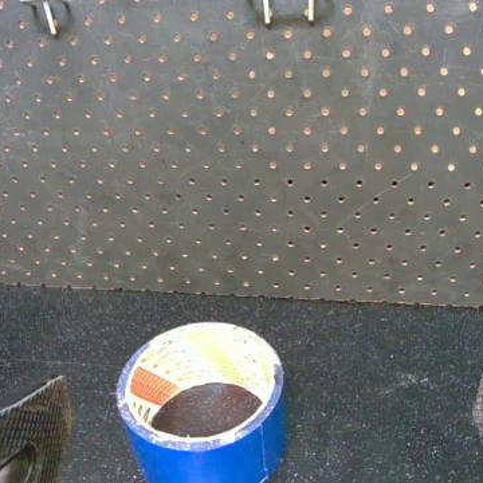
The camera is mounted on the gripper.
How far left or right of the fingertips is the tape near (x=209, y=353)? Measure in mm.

Roughly 44 millimetres left.

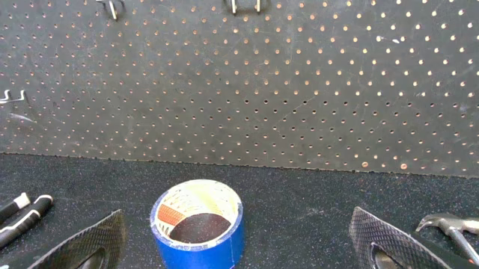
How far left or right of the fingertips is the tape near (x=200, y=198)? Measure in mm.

Roughly 47 millimetres left.

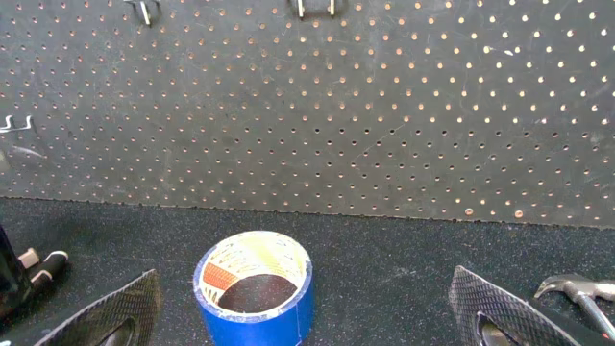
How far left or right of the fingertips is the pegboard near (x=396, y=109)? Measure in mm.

Roughly 84 millimetres right.

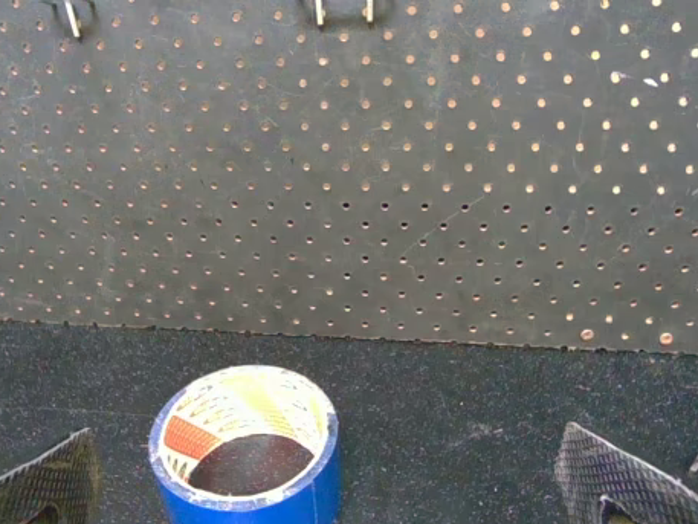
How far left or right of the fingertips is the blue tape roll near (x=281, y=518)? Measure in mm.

Roughly 22 millimetres left.

